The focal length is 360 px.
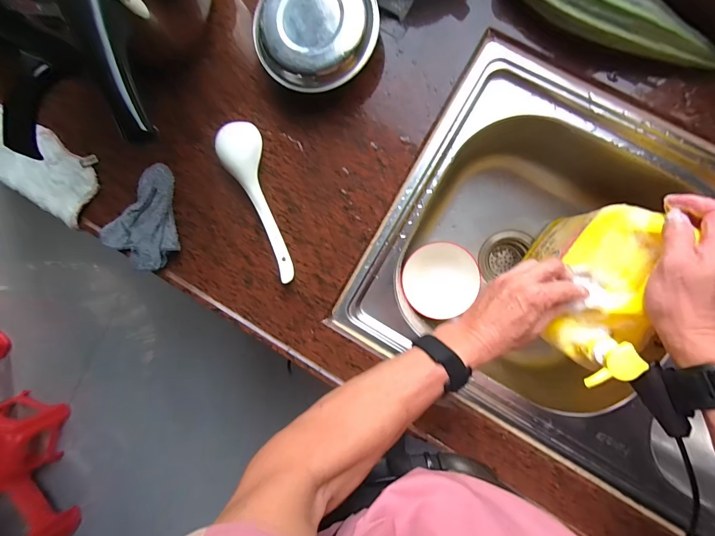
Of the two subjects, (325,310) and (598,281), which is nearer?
(598,281)

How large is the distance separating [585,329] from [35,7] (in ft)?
2.19

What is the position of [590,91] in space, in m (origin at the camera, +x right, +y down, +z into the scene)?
(0.280, -0.213, 0.428)

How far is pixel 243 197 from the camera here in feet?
1.64

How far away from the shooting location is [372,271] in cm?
49.6

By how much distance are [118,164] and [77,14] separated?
0.23m

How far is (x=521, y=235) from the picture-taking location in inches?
25.25

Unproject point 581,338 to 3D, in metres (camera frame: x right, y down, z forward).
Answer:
(0.251, 0.079, 0.398)

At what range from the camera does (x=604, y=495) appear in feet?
1.48

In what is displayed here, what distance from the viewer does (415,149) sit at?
46.3cm

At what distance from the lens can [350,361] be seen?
0.49 metres

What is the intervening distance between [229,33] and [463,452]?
0.66m

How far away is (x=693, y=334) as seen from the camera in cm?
31.5

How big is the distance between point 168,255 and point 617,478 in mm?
671

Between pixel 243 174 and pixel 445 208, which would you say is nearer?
pixel 243 174

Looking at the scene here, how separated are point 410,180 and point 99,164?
0.46 meters

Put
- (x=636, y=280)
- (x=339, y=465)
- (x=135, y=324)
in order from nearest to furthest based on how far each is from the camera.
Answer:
(x=339, y=465)
(x=636, y=280)
(x=135, y=324)

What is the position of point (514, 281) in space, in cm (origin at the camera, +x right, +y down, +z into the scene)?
(17.1, 1.5, 38.8)

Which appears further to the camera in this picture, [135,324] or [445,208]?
[135,324]

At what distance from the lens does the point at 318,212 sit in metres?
0.49

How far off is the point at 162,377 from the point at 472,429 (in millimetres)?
1521

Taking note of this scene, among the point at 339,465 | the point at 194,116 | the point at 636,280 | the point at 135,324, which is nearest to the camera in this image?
the point at 339,465

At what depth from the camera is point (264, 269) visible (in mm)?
507
